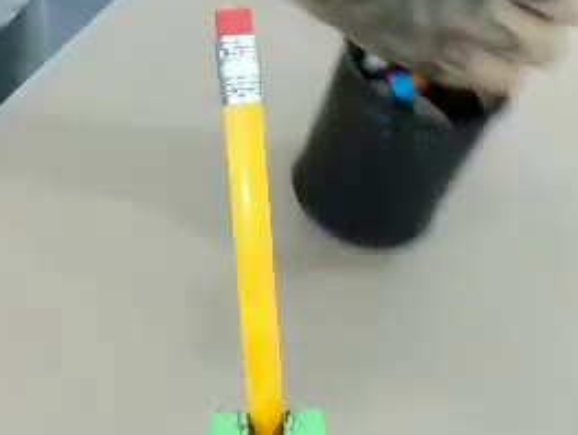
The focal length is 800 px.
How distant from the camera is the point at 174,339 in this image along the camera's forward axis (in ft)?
1.141

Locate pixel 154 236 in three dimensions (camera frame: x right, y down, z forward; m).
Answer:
(-0.064, 0.009, 0.377)

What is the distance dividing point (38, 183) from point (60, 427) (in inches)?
4.99

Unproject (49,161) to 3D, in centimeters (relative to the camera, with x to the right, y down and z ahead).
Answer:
(-12.0, -2.9, 38.8)

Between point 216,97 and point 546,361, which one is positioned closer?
point 546,361

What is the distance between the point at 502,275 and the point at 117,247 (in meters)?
0.200

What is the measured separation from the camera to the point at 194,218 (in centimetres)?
38.8

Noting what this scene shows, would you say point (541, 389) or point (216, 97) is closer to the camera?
point (541, 389)

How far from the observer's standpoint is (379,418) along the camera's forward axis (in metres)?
0.350

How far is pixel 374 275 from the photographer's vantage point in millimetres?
394

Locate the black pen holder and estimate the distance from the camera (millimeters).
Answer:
(381, 161), 355 millimeters

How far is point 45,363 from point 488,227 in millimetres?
247

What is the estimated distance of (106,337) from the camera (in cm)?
34.1

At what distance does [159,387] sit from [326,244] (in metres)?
0.115

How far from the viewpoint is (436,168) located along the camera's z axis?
35.9cm

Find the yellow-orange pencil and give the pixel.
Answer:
(247, 240)

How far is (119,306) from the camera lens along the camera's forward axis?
13.81 inches

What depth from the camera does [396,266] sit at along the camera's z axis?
1.316ft
